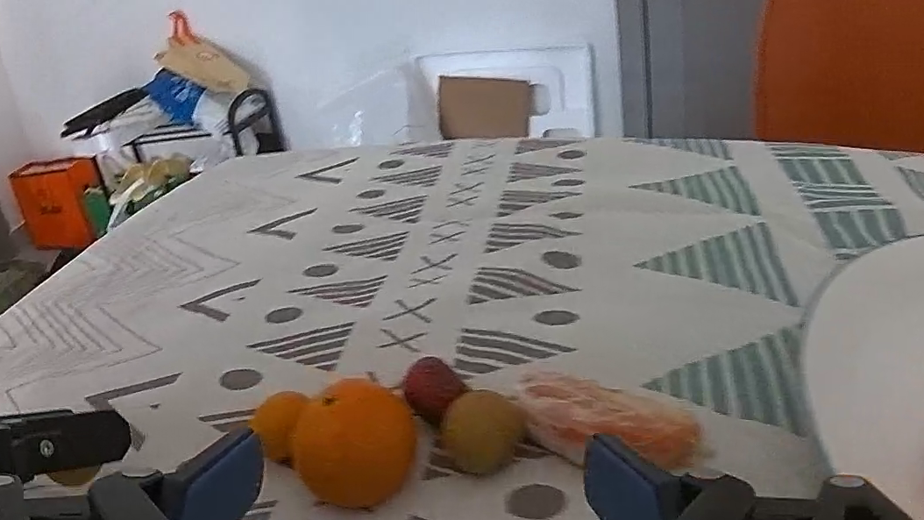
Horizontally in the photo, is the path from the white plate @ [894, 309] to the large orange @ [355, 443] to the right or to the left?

left

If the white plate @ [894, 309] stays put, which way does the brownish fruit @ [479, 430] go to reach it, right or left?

right

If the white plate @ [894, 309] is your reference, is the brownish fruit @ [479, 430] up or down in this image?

down

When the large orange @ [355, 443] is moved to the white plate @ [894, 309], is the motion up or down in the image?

up

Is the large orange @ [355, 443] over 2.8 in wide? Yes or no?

No

